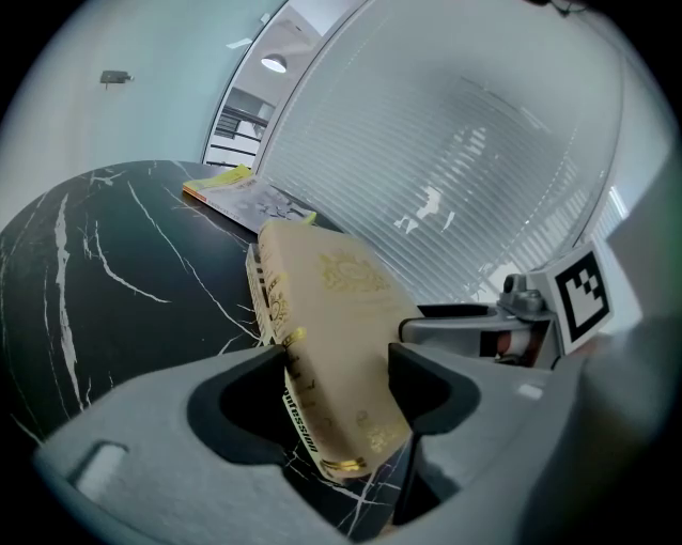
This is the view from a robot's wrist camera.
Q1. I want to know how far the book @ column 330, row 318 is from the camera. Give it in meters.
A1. 0.111 meters

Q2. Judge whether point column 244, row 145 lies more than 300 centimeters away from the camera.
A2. no

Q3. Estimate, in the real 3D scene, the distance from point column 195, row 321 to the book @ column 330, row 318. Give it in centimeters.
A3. 13.1 centimeters

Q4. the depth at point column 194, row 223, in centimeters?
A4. 19.5 centimeters

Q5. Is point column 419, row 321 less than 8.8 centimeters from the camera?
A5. no

